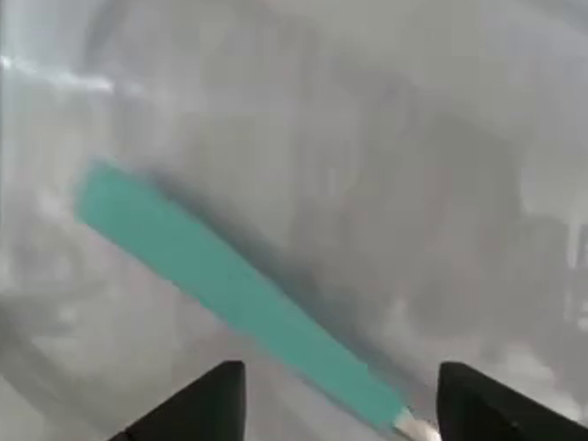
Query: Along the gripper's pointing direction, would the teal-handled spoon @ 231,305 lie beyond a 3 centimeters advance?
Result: Yes
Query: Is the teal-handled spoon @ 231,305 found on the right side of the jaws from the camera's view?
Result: No
